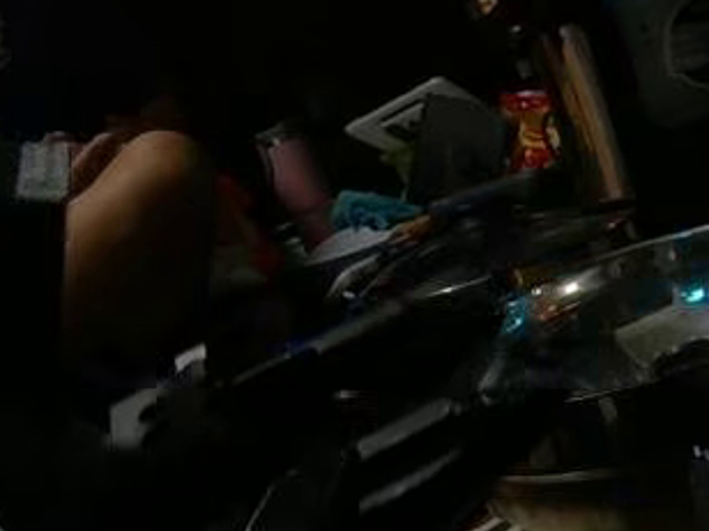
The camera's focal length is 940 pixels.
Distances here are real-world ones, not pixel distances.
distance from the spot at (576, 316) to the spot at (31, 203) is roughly 244 millimeters
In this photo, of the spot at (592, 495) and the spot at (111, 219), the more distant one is the spot at (111, 219).
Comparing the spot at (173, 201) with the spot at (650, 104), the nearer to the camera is the spot at (650, 104).
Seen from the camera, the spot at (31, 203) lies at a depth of 178 millimeters.
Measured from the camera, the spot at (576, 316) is 370 millimeters away.
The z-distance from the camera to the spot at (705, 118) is 672 millimeters.
